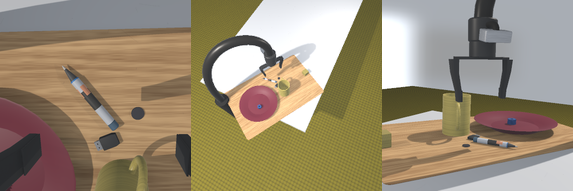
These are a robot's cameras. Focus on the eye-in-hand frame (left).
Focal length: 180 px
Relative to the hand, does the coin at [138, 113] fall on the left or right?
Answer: Right
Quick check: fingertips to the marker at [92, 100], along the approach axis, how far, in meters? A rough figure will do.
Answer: 0.10 m
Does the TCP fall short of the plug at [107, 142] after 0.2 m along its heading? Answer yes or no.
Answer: No
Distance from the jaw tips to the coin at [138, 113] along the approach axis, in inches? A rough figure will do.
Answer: 4 in
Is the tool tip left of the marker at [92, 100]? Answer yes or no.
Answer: No
